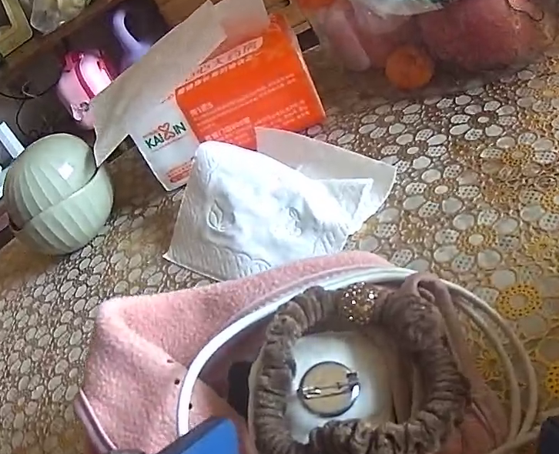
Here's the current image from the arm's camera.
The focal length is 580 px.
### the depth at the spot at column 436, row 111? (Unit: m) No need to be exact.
approx. 0.35 m

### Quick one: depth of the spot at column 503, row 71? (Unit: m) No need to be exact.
approx. 0.35 m

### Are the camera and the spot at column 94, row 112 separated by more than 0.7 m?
no

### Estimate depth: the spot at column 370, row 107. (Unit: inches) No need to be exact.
approx. 15 in

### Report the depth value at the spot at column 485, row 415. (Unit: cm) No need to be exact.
approx. 19 cm

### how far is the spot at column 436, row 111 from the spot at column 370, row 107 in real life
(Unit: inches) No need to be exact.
approx. 2 in

